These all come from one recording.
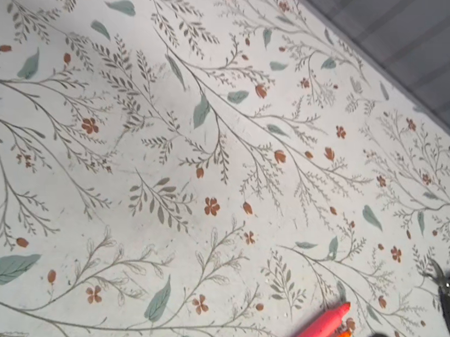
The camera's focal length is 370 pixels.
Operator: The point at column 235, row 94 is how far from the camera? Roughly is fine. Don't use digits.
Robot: Four hundred five millimetres
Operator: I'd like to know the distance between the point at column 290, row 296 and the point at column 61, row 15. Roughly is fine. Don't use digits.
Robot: Three hundred twenty-three millimetres
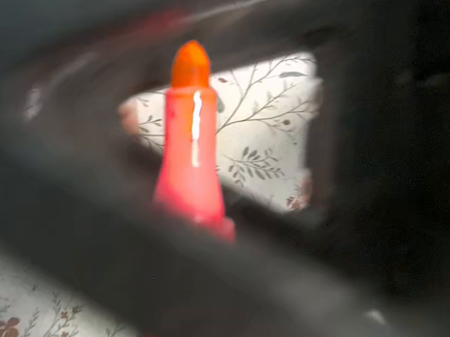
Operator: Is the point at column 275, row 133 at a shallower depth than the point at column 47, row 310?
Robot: No
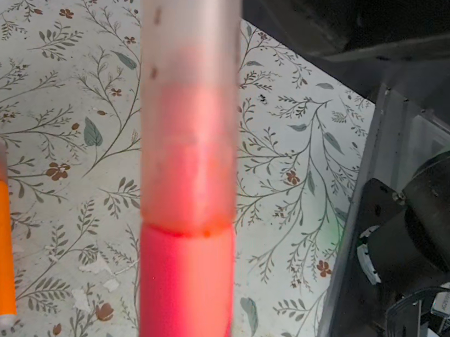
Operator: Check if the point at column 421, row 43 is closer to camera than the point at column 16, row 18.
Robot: Yes
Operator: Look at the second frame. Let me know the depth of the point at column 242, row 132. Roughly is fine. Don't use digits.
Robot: Three hundred thirty-one millimetres
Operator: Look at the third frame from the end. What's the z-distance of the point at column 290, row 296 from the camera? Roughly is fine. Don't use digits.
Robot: Three hundred fifty-seven millimetres
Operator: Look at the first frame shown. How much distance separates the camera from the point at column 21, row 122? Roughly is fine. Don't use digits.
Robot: Two hundred seventy-five millimetres
